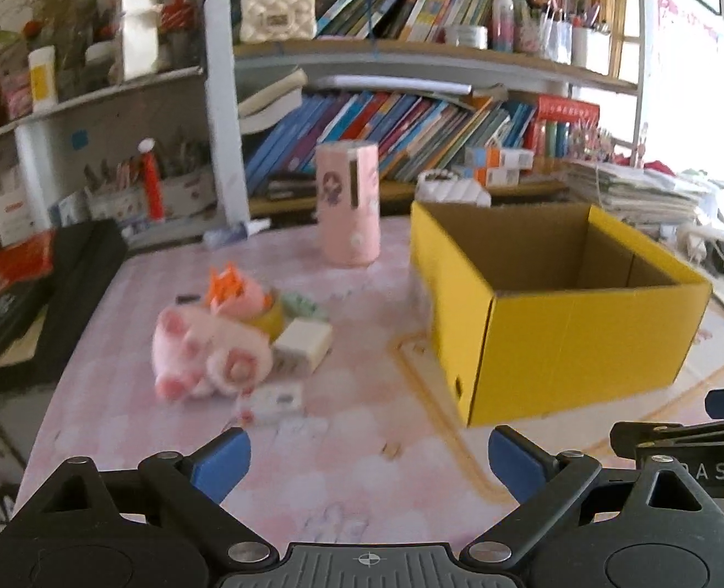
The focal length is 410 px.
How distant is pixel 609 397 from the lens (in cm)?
31.2

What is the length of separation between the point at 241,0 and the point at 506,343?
2.112 feet

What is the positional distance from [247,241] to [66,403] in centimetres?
40.2

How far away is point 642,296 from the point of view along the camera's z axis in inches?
10.16

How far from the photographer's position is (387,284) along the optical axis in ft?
1.692

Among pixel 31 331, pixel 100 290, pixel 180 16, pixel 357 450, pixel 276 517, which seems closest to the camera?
pixel 276 517

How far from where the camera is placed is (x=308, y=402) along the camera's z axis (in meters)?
0.336

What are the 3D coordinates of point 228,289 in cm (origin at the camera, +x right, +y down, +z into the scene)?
(-12.2, -0.6, 36.4)

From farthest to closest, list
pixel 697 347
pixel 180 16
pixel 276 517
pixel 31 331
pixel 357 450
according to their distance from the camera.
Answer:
pixel 180 16 → pixel 31 331 → pixel 697 347 → pixel 357 450 → pixel 276 517

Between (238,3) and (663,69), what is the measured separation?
1.442 meters

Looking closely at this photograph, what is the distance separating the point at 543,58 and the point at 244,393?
80.8 centimetres

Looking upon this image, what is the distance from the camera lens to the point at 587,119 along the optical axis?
2.840 ft

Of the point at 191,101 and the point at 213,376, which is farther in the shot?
the point at 191,101

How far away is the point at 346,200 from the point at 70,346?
394 mm

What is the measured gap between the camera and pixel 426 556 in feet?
0.180

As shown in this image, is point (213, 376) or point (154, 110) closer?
point (213, 376)

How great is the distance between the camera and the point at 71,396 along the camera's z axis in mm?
337

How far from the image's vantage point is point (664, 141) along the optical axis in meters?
1.196

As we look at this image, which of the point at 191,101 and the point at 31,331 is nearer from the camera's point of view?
the point at 31,331

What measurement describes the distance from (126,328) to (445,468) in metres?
0.399

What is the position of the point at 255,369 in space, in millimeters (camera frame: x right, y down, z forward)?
(-86, 60, 322)

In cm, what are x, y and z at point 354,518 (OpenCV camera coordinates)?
(-0.5, 14.4, 23.8)

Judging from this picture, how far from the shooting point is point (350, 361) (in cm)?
38.3
